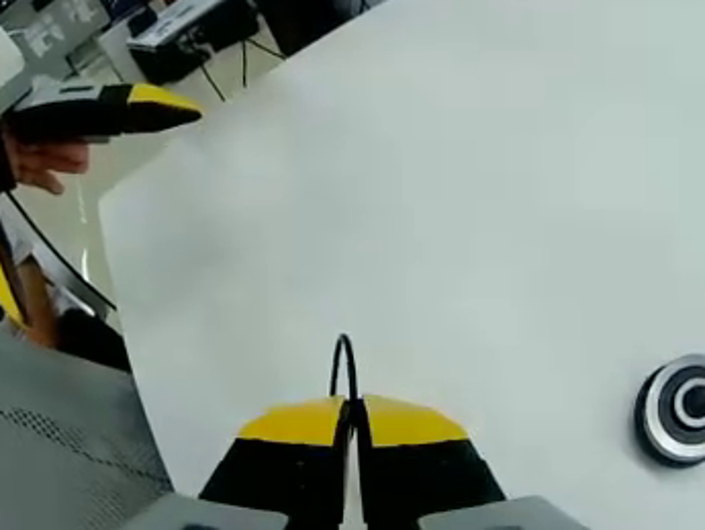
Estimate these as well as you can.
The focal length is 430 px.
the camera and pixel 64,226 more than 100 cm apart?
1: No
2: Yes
2
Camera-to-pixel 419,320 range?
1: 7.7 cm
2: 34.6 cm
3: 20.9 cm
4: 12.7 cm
3
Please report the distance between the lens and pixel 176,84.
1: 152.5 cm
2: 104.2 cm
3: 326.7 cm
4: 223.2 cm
3
